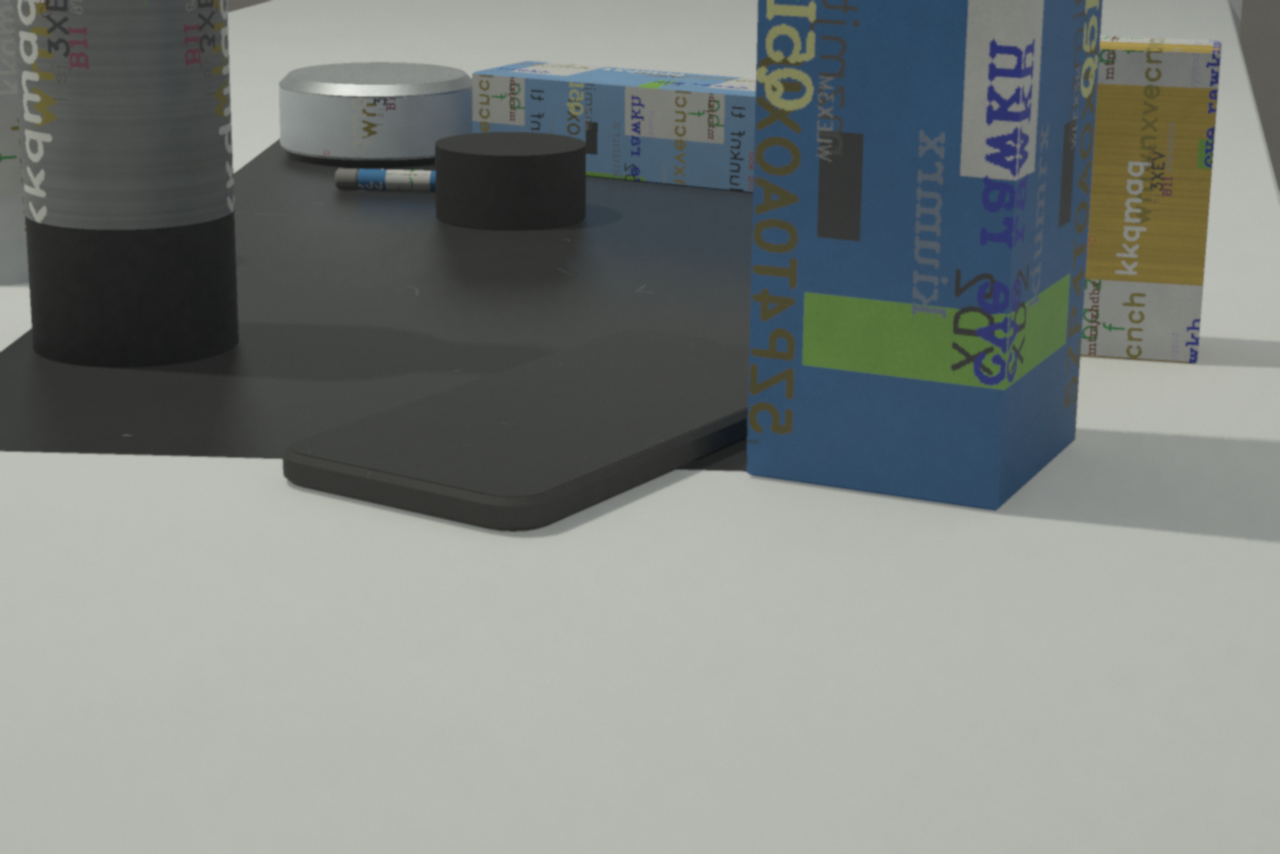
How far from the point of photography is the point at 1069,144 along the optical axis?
0.577 m

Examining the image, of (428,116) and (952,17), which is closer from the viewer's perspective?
(952,17)

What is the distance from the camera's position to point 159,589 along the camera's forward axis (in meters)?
0.505

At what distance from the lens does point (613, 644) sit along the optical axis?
47.7 centimetres

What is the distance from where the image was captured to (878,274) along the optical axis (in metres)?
0.560

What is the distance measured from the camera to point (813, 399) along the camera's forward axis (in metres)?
0.575

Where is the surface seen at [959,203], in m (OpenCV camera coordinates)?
(0.073, -0.051, 0.547)

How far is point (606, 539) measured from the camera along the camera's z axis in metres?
0.540

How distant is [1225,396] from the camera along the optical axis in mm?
667

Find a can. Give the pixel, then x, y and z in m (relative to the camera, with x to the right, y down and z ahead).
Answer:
(372, 113), at (-0.112, -0.131, 1.003)

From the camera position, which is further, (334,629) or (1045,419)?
(1045,419)

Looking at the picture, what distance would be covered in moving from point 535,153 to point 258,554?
0.379 meters

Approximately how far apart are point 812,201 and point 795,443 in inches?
2.34

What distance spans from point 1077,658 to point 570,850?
5.17 inches

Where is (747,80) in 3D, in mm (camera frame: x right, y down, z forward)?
(45, -144, 994)

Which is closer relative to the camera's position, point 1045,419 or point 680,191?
point 1045,419

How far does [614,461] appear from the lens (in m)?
0.569

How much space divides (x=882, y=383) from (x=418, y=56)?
86.6cm
